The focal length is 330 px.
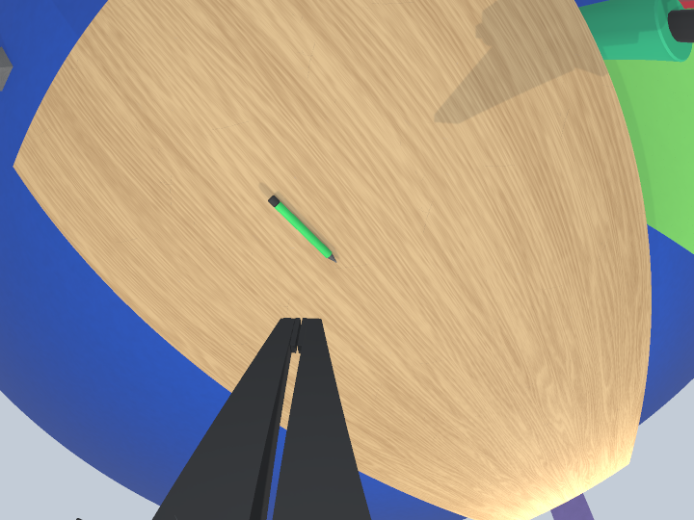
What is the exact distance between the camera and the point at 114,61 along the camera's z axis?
21.1cm

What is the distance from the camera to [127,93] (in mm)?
229

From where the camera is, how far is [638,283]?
1.136ft

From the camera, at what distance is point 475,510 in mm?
722

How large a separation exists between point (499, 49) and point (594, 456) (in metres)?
1.063

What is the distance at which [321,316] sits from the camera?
1.138 ft

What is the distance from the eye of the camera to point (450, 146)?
10.47 inches

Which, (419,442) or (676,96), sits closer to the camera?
(419,442)

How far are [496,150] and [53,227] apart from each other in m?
1.891

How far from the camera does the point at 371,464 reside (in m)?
0.513

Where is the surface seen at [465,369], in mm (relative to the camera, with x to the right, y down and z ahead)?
(156, 145, 396)

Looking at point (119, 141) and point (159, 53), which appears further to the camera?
point (119, 141)

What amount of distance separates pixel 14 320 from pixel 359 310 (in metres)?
2.757

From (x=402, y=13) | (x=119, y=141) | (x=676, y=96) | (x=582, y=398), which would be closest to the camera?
(x=402, y=13)

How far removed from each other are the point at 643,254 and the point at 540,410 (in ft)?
1.045

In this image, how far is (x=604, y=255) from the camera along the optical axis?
1.056ft

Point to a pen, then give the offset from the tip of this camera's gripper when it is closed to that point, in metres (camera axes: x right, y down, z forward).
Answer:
[301,227], offset (-0.019, -0.059, 0.136)

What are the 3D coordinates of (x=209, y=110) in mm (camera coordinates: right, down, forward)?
(-119, -130, 244)
